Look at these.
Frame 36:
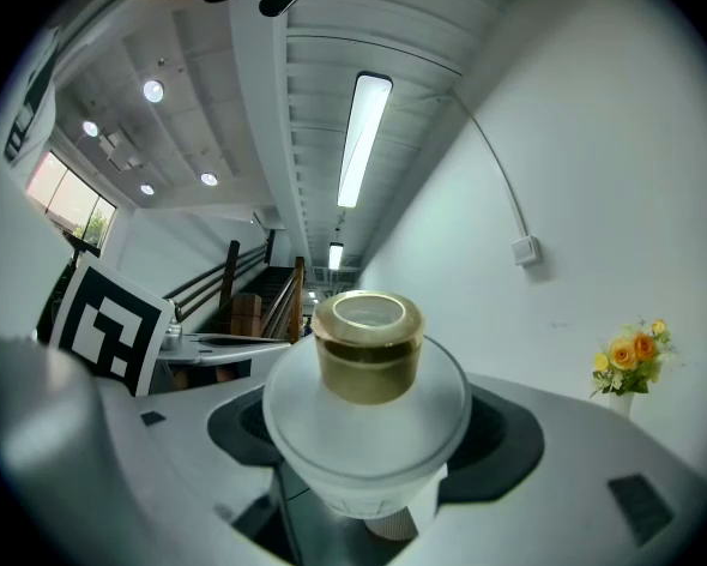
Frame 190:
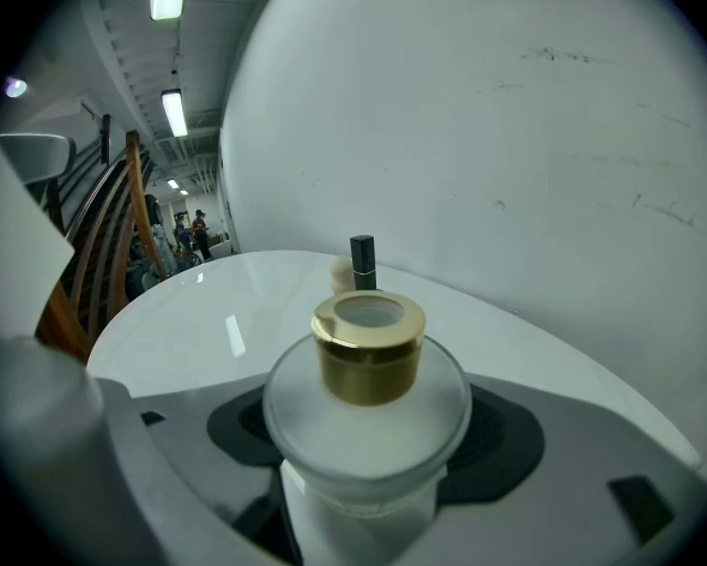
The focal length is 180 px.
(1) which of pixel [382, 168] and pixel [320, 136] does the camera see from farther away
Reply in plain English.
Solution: Pixel [320, 136], I'd say.
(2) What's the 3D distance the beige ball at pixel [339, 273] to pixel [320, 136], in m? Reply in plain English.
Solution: Best guess: 0.37 m.
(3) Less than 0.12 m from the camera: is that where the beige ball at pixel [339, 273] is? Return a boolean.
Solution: False
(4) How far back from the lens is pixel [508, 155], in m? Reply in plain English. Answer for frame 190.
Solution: Estimated at 0.13 m.
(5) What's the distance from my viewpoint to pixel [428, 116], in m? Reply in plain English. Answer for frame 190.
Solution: About 0.18 m from the camera.
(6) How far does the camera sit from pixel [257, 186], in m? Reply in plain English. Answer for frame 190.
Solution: 0.93 m, roughly.
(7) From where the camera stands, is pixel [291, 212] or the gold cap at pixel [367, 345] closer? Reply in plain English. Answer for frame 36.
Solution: The closer one is the gold cap at pixel [367, 345].
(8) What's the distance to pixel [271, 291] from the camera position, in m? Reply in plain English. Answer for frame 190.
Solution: It's 0.31 m away.
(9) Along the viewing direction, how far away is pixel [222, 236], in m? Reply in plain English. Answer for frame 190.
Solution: 4.77 m, roughly.
